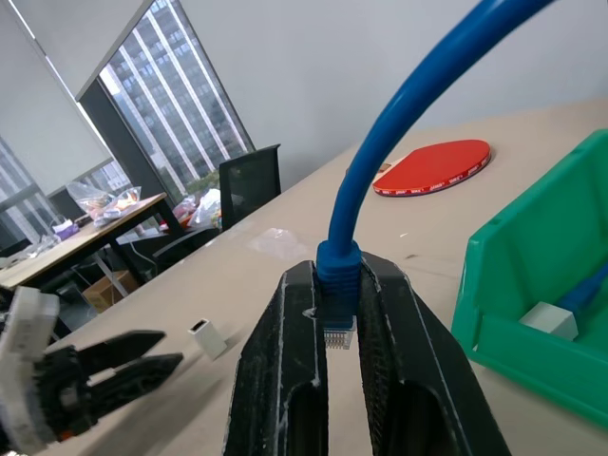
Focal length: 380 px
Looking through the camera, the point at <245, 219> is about 73 centimeters away.
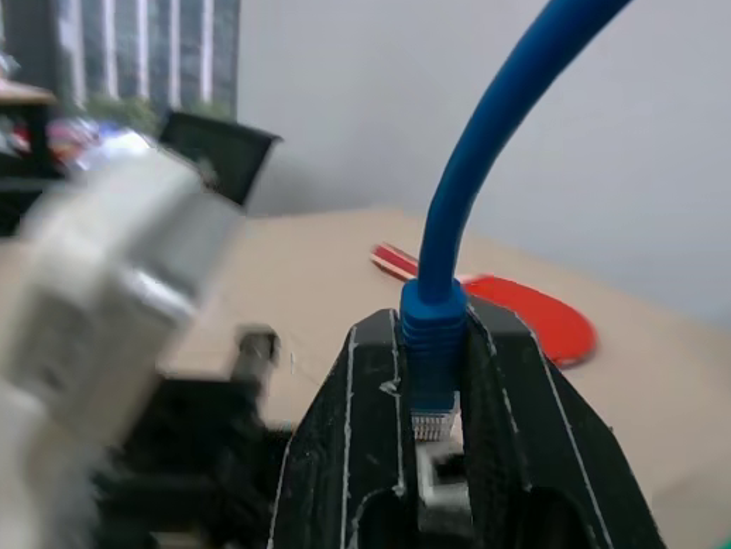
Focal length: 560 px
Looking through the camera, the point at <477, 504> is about 7 centimeters away.
